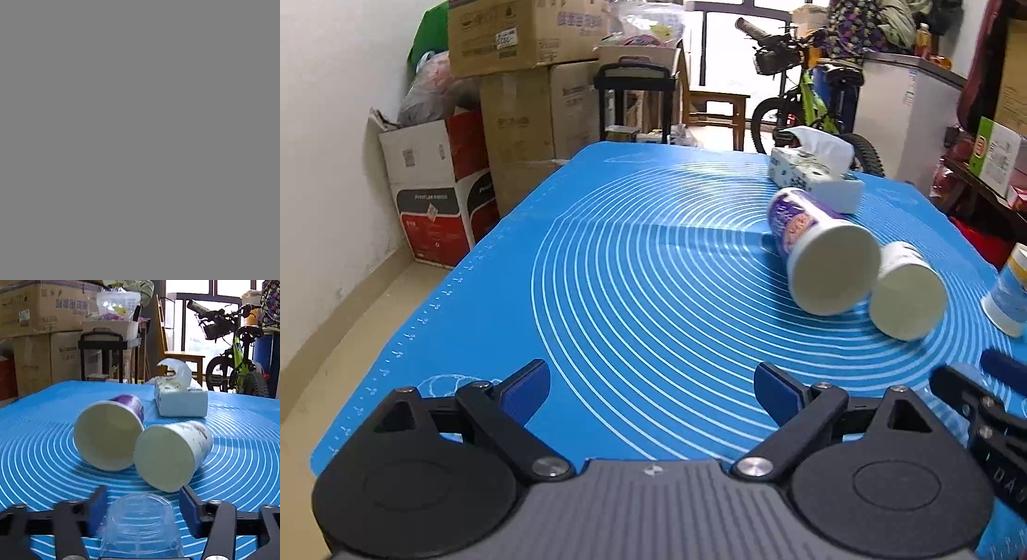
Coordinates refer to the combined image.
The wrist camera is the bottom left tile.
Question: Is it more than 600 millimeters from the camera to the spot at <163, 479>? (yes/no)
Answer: No.

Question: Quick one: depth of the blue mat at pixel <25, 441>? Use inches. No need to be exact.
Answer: Looks like 14 inches.

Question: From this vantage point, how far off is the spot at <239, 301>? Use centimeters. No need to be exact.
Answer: Its depth is about 265 centimeters.

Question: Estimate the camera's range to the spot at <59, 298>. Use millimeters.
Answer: Its depth is about 843 millimeters.

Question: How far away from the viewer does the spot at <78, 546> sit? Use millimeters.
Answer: 63 millimeters from the camera.

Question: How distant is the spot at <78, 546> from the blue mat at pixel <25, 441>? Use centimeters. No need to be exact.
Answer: ~32 centimeters

